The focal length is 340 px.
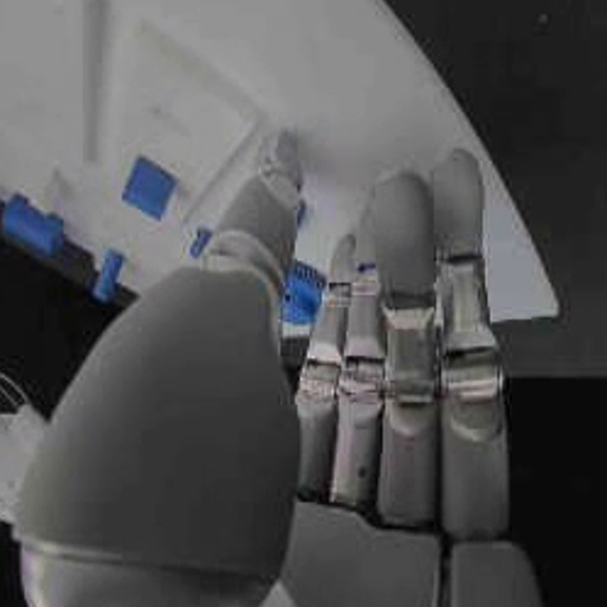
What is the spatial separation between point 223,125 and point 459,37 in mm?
86

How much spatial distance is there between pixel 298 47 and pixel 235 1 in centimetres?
2.3

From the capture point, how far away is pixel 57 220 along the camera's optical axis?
27.3 centimetres

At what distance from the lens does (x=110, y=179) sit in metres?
0.18

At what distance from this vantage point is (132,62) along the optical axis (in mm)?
98

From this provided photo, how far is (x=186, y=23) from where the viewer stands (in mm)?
91

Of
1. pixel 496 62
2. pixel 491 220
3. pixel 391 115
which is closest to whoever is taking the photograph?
pixel 496 62

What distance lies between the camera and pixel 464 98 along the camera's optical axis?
97 millimetres

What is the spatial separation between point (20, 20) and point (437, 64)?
0.509ft

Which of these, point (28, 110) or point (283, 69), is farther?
point (28, 110)

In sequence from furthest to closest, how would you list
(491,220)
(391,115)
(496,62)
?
1. (491,220)
2. (391,115)
3. (496,62)

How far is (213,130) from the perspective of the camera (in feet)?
0.40

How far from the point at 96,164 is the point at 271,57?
5.56 inches

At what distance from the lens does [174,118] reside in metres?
0.12

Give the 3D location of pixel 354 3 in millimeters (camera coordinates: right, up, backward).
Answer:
(16, 67, -78)

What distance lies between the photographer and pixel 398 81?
0.09m

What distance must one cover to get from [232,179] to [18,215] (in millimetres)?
265

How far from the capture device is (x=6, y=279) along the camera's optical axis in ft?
2.92

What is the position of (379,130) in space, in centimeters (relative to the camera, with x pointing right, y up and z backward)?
(2.8, 4.9, -11.2)

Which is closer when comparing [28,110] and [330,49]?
[330,49]

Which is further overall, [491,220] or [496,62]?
[491,220]

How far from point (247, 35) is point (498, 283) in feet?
0.50

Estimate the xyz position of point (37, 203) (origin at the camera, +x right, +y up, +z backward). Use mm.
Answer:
(-250, 78, -243)
